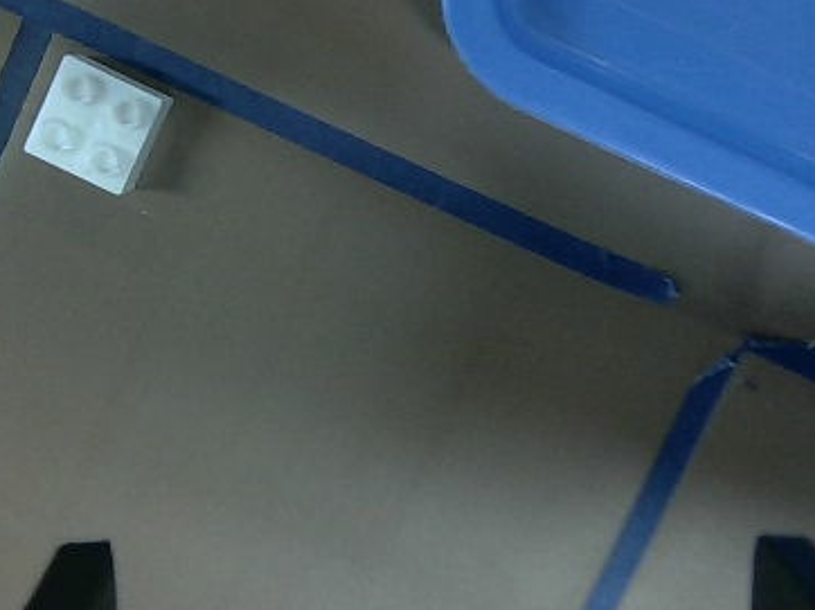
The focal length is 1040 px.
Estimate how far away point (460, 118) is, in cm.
31.5
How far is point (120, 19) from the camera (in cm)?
31.6
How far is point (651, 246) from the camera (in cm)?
31.8
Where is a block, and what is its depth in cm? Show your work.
Pixel: (100, 122)
Endpoints: (43, 100), (154, 150)
Size in the image = sqrt((154 - 43)**2 + (150 - 100)**2) = 122 px
Actual size ~ 3.5 cm
Distance from the camera = focal length * actual size / size in the image = 1040 * 3.5 / 122 = 29.8 cm
